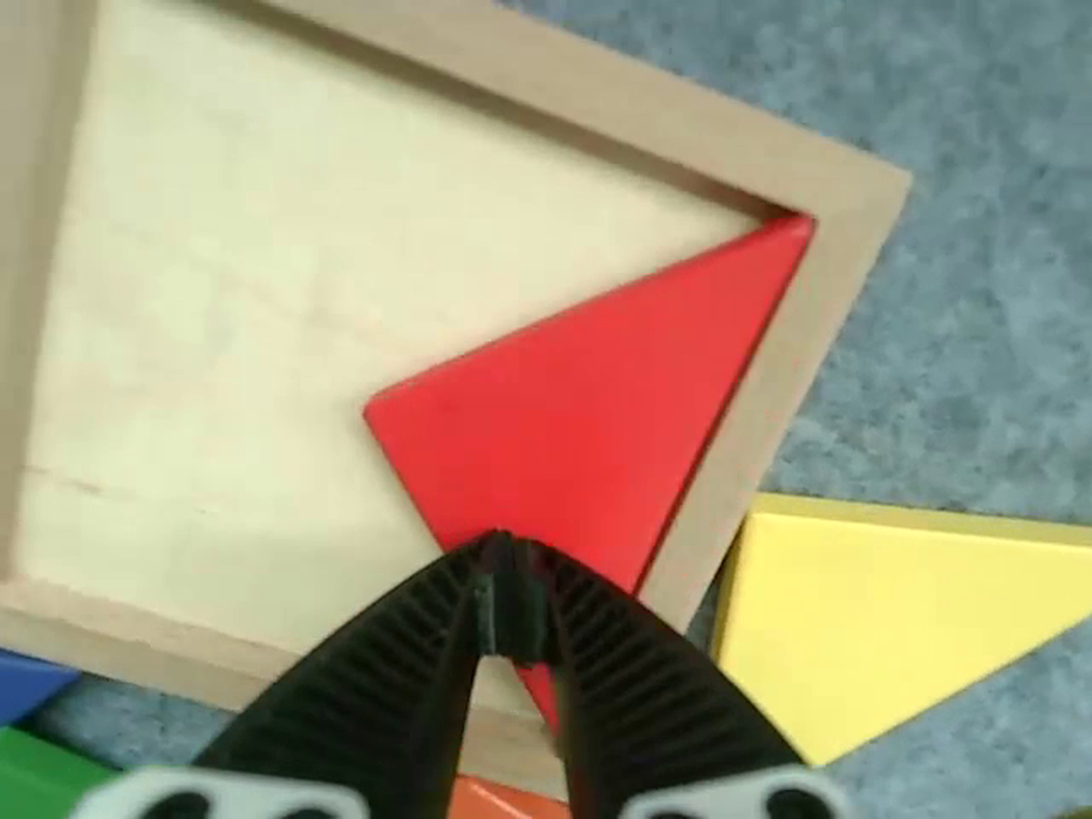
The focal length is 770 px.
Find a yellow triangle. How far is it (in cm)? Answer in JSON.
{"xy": [888, 598], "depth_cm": 12.5}
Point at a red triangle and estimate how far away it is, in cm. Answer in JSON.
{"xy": [591, 417], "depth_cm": 11.6}
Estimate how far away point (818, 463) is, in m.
0.126
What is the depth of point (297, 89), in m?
0.105
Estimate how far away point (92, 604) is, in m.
0.132
